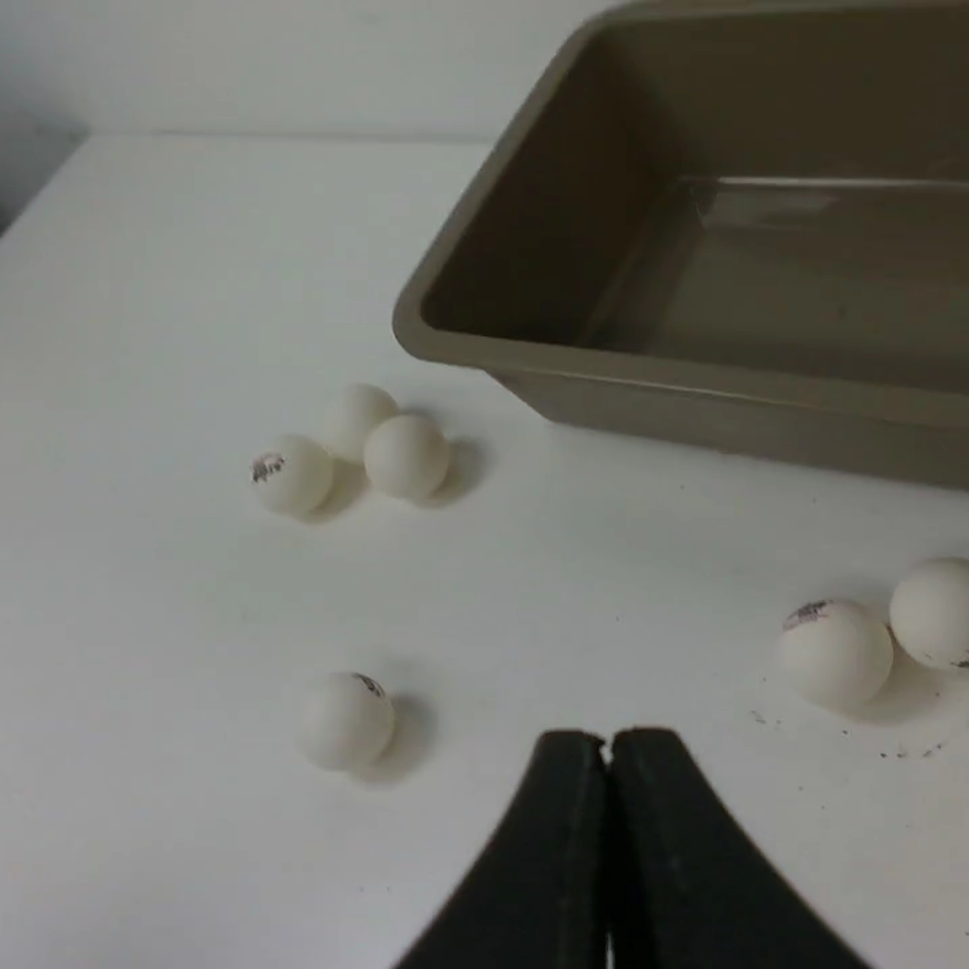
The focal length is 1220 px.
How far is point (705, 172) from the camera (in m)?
0.645
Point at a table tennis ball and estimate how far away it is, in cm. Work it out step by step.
Location: (949, 610)
Edges: (950, 559), (950, 668)
Size in the image = 668 - 559 = 109 px
Physical size ~ 3.8 cm
Depth = focal length * physical size / size in the image = 1220 * 3.8 / 109 = 42.5 cm
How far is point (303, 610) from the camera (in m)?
0.574
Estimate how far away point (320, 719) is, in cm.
49.6
